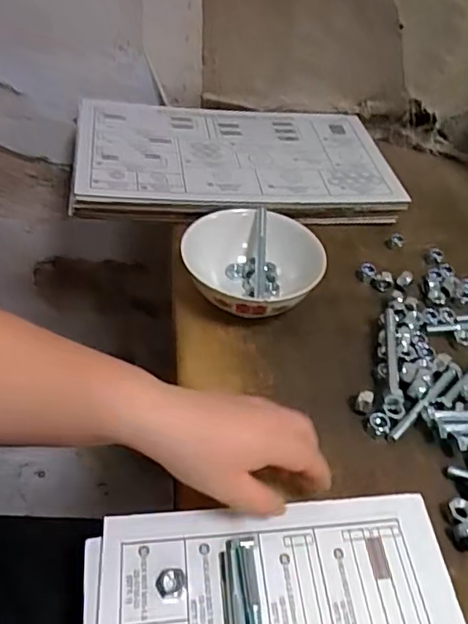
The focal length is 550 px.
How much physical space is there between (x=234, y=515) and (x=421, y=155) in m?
0.656

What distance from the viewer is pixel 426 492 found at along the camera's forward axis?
1.362 ft

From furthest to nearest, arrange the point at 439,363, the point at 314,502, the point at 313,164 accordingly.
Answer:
1. the point at 313,164
2. the point at 439,363
3. the point at 314,502

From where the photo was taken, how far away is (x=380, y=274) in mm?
595

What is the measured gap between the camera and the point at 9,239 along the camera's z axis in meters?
0.929

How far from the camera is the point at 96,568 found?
349 mm

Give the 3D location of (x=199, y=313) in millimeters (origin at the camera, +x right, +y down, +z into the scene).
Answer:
(-32, 2, 529)

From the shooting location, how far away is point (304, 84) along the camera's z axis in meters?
0.804

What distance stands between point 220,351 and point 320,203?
0.826 feet

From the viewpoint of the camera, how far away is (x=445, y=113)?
2.662 feet

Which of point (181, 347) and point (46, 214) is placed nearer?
point (181, 347)

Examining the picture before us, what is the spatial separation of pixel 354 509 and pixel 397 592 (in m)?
0.059

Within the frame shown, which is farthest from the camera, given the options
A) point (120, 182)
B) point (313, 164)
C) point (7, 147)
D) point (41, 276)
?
point (41, 276)

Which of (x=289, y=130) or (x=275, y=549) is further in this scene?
(x=289, y=130)

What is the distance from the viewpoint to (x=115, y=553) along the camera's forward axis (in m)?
0.351

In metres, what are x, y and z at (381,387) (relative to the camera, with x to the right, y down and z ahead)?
(0.129, 0.066, 0.477)

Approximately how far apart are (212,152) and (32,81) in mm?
258

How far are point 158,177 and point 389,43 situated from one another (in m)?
0.390

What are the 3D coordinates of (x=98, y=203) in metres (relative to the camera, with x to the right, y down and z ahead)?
(-0.143, -0.115, 0.602)

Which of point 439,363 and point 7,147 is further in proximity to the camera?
point 7,147

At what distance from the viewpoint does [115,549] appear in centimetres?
35.3

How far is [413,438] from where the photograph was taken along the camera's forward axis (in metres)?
0.451

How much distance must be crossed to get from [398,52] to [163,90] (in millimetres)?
331
